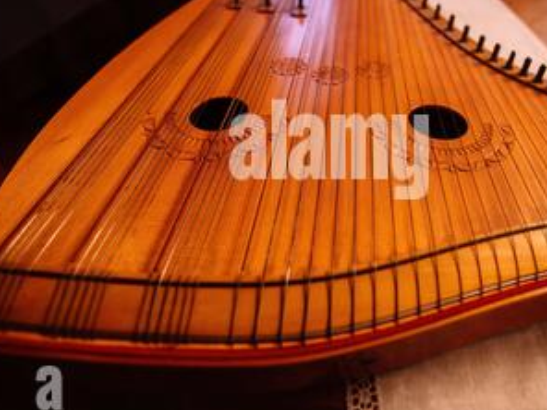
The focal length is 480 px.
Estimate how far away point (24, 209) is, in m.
0.280
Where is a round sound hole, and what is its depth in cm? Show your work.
Pixel: (438, 120)
Endpoints: (411, 115), (466, 128)
Apparent span = sqrt((466 - 411)^2 + (128 - 115)^2) = 57 px
Real span ≈ 4.4 cm
Distance = focal length * real span / apparent span = 480 * 4.4 / 57 = 37.1 cm
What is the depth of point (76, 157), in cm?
31.6
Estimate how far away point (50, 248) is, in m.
0.262
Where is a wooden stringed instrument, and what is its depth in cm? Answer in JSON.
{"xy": [316, 237], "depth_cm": 27.6}
